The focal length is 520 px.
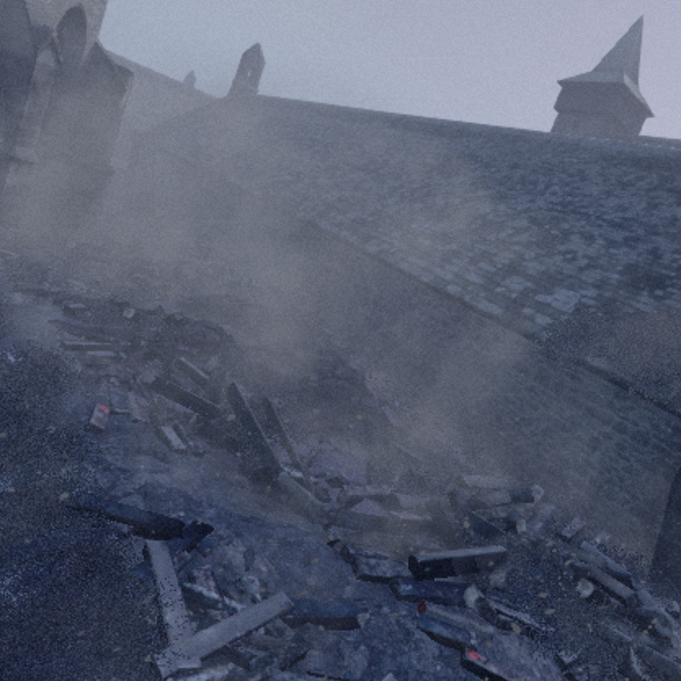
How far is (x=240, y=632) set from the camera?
508cm

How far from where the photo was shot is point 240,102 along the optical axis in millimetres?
39447

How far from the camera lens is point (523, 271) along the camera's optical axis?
13021 millimetres

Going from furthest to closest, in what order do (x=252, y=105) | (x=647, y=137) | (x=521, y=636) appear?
(x=252, y=105)
(x=647, y=137)
(x=521, y=636)

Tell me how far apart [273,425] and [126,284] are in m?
6.49

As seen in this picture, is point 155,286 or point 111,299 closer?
point 111,299

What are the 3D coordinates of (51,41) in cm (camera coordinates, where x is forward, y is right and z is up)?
(1205, -685, 714)

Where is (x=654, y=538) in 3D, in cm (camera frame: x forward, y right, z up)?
(891, 527, -326)

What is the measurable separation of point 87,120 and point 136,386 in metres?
10.7

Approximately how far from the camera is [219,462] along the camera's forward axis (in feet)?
26.0

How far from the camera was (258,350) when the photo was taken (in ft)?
37.7

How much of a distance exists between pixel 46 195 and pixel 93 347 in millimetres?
8602

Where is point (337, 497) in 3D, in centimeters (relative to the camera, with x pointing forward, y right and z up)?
(765, -3, -218)

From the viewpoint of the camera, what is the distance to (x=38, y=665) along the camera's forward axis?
4.28m

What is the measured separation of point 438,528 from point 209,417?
12.2 feet

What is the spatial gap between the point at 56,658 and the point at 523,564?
6.19 m

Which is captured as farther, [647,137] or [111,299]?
[647,137]

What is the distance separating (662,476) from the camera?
919cm

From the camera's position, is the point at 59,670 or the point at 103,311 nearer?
the point at 59,670

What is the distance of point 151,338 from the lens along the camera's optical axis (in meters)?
10.2

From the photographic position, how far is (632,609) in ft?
24.2

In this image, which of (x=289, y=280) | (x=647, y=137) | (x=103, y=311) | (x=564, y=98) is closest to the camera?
(x=103, y=311)

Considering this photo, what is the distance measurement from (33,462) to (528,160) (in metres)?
17.3
